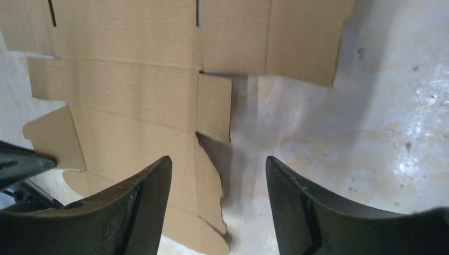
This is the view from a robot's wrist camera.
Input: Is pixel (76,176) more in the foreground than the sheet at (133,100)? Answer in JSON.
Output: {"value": false}
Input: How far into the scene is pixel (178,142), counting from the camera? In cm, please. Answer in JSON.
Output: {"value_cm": 21.0}
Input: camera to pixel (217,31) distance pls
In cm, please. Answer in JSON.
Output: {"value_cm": 15.6}
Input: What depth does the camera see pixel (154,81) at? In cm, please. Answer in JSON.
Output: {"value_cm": 20.0}
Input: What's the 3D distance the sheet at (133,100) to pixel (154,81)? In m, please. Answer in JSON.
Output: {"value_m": 0.035}
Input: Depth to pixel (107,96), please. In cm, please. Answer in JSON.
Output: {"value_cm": 23.5}
